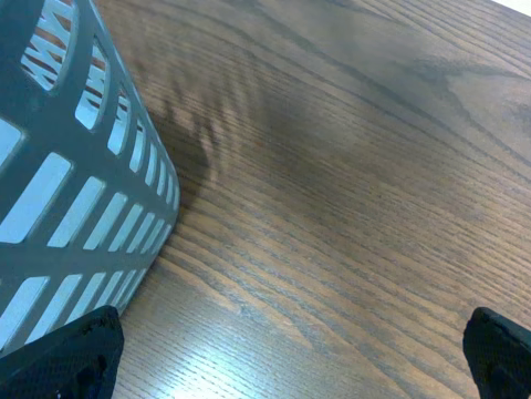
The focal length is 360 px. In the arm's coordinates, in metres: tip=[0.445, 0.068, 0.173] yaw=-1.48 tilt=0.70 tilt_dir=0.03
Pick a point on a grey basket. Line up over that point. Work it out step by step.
Grey basket: pixel (58, 186)
Where the gripper would land: (276, 304)
Offset right in the image ~ -0.065 m
Offset up in the image ~ 0.037 m
Image right, in the arm's axes = (cos(yaw), sin(yaw)) = (cos(-1.48), sin(-1.48)) = (0.091, -0.996)
Image up, in the arm's axes = (-sin(yaw), cos(yaw)) = (0.996, 0.091)
Move = offset right * image right + offset up * image up = -0.065 * (0.091, -0.996) + 0.037 * (0.996, 0.091) = (0.031, 0.068) m
Goal = tip + move = (0.445, 0.068) + (0.031, 0.068) = (0.476, 0.136) m
Length of the move = sqrt(0.031**2 + 0.068**2) = 0.075 m
Lined up to begin with (within 0.02 m)? 0.075 >= 0.02, so no
